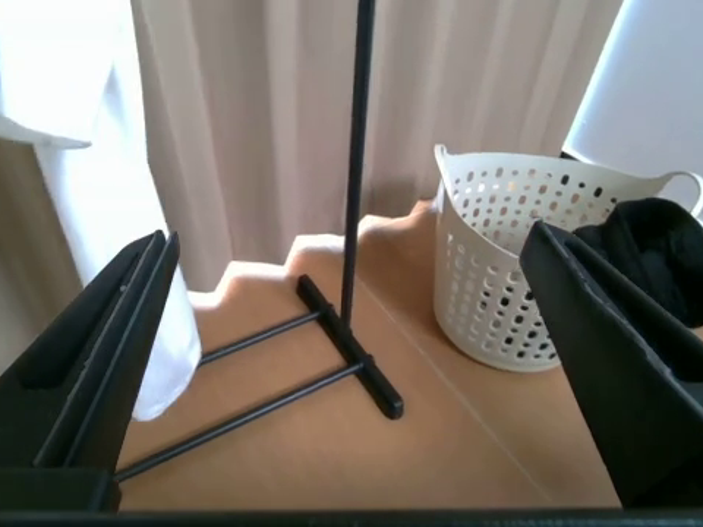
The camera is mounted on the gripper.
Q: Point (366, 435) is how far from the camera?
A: 90.9 centimeters
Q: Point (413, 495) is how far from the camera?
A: 82.7 centimeters
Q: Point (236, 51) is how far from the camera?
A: 80.1 centimeters
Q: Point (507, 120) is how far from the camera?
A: 117.3 centimeters
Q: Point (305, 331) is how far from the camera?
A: 110.8 centimeters
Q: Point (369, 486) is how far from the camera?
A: 83.4 centimeters
